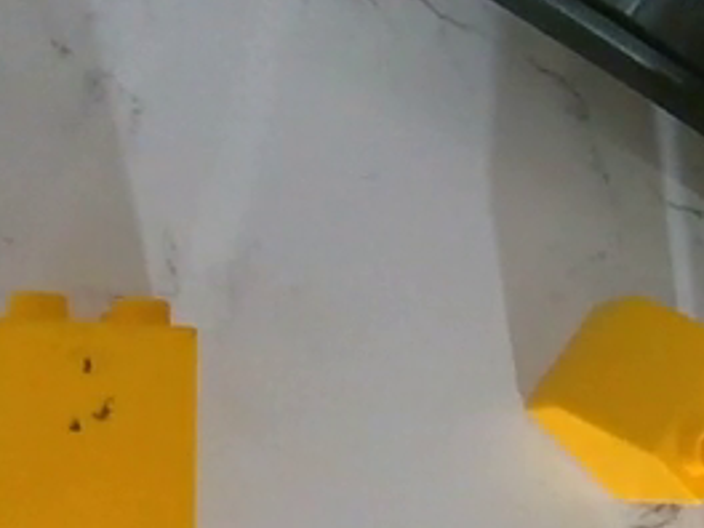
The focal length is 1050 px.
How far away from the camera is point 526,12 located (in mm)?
204

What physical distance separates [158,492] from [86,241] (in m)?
0.055

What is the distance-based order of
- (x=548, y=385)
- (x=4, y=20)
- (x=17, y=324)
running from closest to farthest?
(x=17, y=324), (x=4, y=20), (x=548, y=385)

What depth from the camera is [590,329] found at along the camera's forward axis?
8.84 inches

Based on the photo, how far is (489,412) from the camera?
0.217m

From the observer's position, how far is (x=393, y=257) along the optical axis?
21.5cm

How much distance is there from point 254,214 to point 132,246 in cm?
2.5

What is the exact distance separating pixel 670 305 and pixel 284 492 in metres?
0.101

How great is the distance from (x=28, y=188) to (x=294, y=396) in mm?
62

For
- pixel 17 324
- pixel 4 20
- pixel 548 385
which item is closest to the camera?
pixel 17 324

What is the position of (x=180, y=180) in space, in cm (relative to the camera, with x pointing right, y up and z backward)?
(-3.2, 1.5, -20.3)

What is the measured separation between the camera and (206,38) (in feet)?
0.688

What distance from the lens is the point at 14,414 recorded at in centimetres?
15.6

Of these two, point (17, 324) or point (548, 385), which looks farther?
point (548, 385)

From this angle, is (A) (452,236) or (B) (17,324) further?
(A) (452,236)

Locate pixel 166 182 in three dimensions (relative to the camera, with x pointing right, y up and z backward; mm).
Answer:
(-35, 15, -202)

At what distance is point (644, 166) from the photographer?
0.240m

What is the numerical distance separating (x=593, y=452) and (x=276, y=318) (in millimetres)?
71

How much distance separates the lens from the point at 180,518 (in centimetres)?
16.1

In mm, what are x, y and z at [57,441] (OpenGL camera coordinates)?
(-44, -27, -157)

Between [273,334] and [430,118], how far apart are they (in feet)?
0.189

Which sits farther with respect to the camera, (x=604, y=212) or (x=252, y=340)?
(x=604, y=212)

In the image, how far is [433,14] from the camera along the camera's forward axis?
22.8cm
